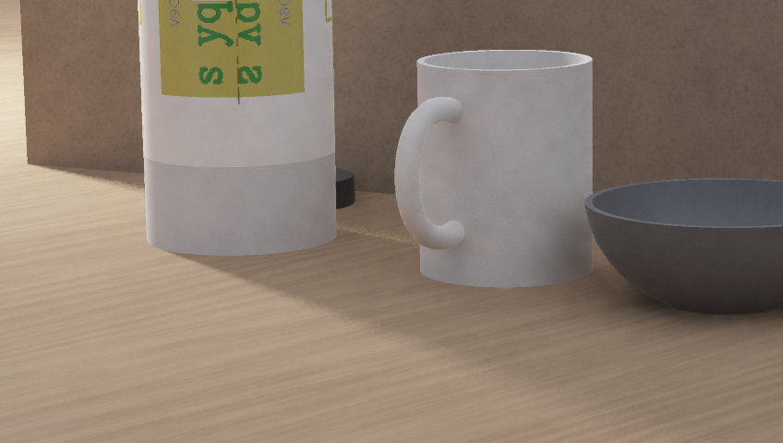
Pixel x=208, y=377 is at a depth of 33.5 inches.
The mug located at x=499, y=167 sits 38.7 inches from the camera.
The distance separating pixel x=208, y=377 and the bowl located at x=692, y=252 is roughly 7.6 inches.
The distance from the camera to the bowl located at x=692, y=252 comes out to 35.7 inches.
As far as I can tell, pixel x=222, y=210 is 41.9 inches from the camera.
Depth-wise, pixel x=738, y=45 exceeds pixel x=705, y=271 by 7.9 inches.
